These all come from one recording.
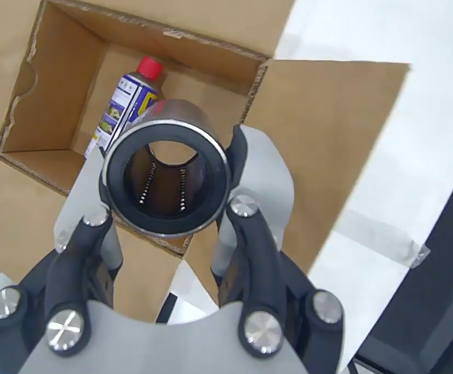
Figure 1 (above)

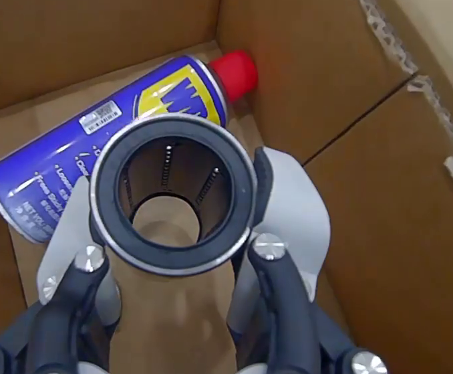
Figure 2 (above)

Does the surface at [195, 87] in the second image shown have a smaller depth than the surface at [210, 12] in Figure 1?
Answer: Yes
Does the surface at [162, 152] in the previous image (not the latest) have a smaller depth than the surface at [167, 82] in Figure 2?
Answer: No
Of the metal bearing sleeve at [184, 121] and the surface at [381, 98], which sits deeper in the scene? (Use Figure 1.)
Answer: surface at [381, 98]
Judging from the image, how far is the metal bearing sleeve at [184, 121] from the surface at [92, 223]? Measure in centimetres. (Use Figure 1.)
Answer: 4.7
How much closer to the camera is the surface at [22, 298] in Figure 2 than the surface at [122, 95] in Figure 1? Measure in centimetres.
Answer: 15.9
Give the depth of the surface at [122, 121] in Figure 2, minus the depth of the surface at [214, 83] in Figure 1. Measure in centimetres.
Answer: -22.4
